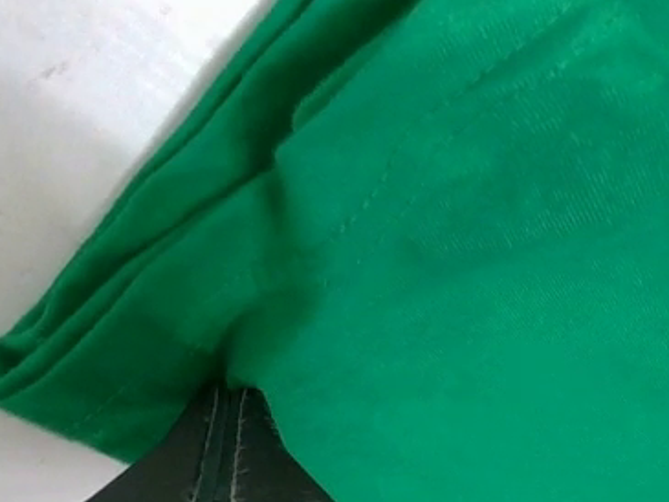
The spot at [468, 497] is it farther from camera than the spot at [503, 185]? Write 1 for yes and 0 for no.
=> 1
the depth at the spot at [558, 242], in cm? Number only.
=> 14.0
What's the camera depth reading for the spot at [473, 121], in cm? Number only.
=> 12.3
Judge whether the spot at [594, 184] lies more than 8cm away from the camera. Write 1 for yes and 0 for no.
=> 1
distance from the spot at [143, 275] to the spot at [660, 162], in cm? Number only.
=> 9.3
From the viewpoint of this shot, is the spot at [660, 162] under 20cm away? Write 1 for yes and 0 for no.
=> 1
Where along the depth axis is the spot at [143, 275], counting from the camera, in cm? Number only.
=> 12.5
